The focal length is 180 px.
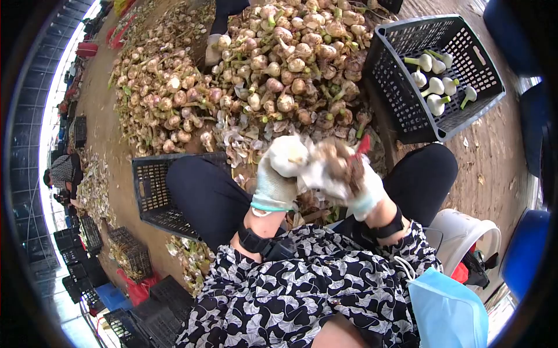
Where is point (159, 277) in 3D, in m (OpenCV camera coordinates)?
(-0.960, 0.867, 0.949)

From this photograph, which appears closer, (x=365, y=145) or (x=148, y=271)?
(x=365, y=145)

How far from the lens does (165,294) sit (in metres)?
0.714

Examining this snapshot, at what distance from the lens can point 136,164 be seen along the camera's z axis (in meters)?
0.608

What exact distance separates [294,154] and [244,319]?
0.776 feet

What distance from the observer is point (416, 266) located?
204 mm

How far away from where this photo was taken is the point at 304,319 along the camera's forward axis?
0.468ft

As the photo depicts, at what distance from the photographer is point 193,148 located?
75.9 cm

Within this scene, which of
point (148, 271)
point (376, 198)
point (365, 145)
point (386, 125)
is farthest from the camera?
point (148, 271)

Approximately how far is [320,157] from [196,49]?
95.2 cm

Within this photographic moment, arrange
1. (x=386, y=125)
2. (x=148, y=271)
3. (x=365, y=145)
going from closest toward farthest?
1. (x=386, y=125)
2. (x=365, y=145)
3. (x=148, y=271)

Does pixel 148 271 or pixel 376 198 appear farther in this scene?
pixel 148 271

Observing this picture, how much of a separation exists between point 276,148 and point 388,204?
199mm

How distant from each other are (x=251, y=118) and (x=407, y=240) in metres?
0.570

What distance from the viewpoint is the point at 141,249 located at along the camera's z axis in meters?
0.971

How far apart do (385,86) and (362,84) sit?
0.429 feet

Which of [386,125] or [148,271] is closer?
[386,125]

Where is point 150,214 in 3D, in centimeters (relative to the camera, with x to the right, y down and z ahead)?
(-63.5, 23.0, 66.8)

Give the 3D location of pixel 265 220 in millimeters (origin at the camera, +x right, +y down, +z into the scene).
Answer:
(-26, 84, 275)

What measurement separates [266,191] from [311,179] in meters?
0.090

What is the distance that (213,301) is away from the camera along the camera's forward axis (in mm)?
188

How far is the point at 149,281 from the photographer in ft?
2.955

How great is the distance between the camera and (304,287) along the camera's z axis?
190 mm
